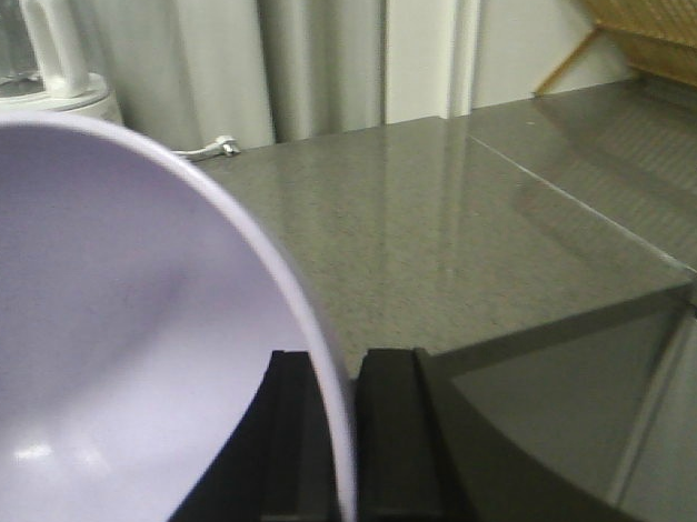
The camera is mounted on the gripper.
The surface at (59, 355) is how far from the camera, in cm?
I'd estimate 16.4 cm.

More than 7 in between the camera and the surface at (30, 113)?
No.

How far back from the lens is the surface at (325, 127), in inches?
43.4 in or so.

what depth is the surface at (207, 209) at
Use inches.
The depth is 5.3 in.

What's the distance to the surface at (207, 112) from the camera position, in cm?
Maybe 99.4 cm.

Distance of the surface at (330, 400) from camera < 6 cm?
No.

